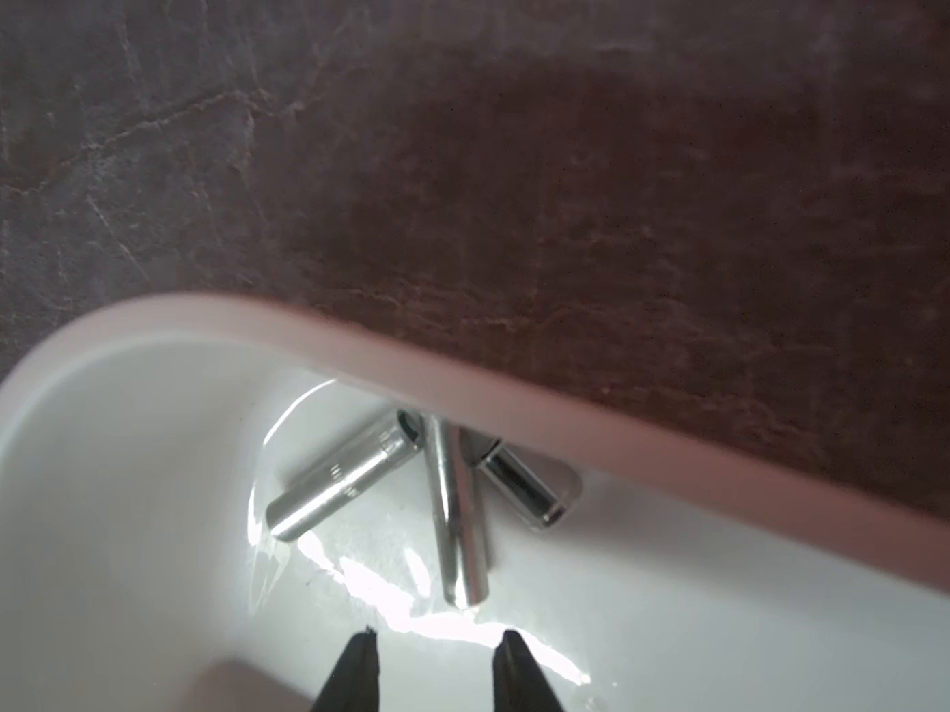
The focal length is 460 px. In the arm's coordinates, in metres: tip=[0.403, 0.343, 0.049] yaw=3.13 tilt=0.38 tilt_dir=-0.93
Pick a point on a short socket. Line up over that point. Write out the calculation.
Short socket: pixel (520, 487)
Where the gripper would land: (455, 590)
Offset right in the image ≈ 0.016 m
Offset up in the image ≈ 0.028 m
Image right, in the arm's axes = (cos(yaw), sin(yaw)) = (cos(3.13), sin(3.13)) = (-1.000, 0.012)
Image up, in the arm's axes = (-sin(yaw), cos(yaw)) = (-0.012, -1.000)
Move = offset right × image right + offset up × image up = 0.016 × (-1.000, 0.012) + 0.028 × (-0.012, -1.000) = (-0.016, -0.028) m
New position = tip + move = (0.403, 0.343) + (-0.016, -0.028) = (0.387, 0.315) m
Length of the move = √((-0.016)² + (-0.028)²) = 0.032 m
Lined up to begin with (within 0.02 m)? 0.032 ≥ 0.02, so no
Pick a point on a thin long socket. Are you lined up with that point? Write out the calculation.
Thin long socket: pixel (459, 522)
Where the gripper would land: (455, 590)
Offset right in the image ≈ 0.001 m
Offset up in the image ≈ 0.018 m
Image right, in the arm's axes = (cos(yaw), sin(yaw)) = (cos(3.13), sin(3.13)) = (-1.000, 0.012)
Image up, in the arm's axes = (-sin(yaw), cos(yaw)) = (-0.012, -1.000)
Move = offset right × image right + offset up × image up = 0.001 × (-1.000, 0.012) + 0.018 × (-0.012, -1.000) = (-0.001, -0.018) m
New position = tip + move = (0.403, 0.343) + (-0.001, -0.018) = (0.402, 0.325) m
Length of the move = √((-0.001)² + (-0.018)²) = 0.018 m
Lined up (within 0.02 m)? 0.018 < 0.02, so yes
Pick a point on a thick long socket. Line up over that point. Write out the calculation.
Thick long socket: pixel (342, 480)
Where the gripper would land: (455, 590)
Offset right in the image ≈ -0.030 m
Offset up in the image ≈ 0.027 m
Image right, in the arm's axes = (cos(yaw), sin(yaw)) = (cos(3.13), sin(3.13)) = (-1.000, 0.012)
Image up, in the arm's axes = (-sin(yaw), cos(yaw)) = (-0.012, -1.000)
Move = offset right × image right + offset up × image up = -0.030 × (-1.000, 0.012) + 0.027 × (-0.012, -1.000) = (0.030, -0.027) m
New position = tip + move = (0.403, 0.343) + (0.030, -0.027) = (0.433, 0.316) m
Length of the move = √(0.030² + (-0.027)²) = 0.040 m
Lined up to begin with (within 0.02 m)? 0.040 ≥ 0.02, so no
